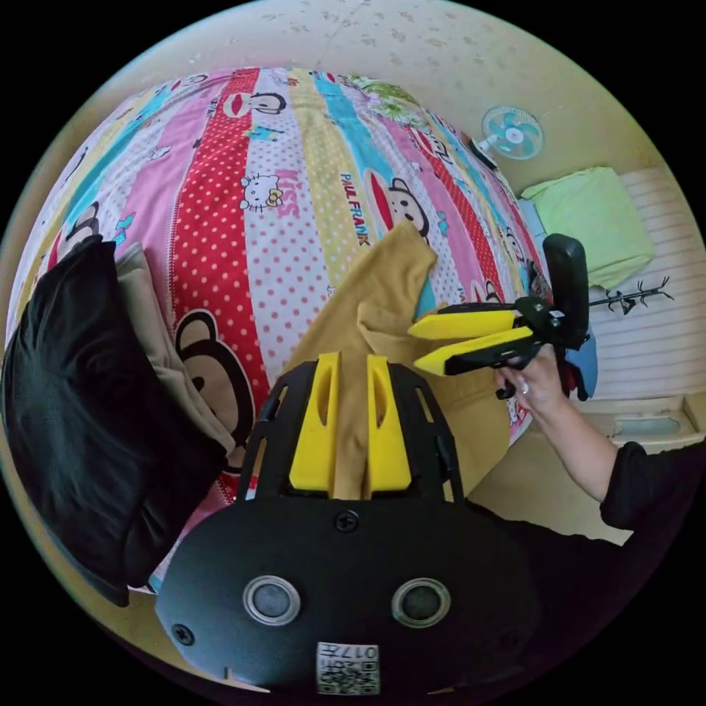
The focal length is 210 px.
**What's the camera's distance to the striped cartoon bedspread seen at [243, 191]? Use centimeters.**
21.3 centimetres.

**Is the point at [221, 382] less than 11 centimetres away from where the picture was taken?**
No

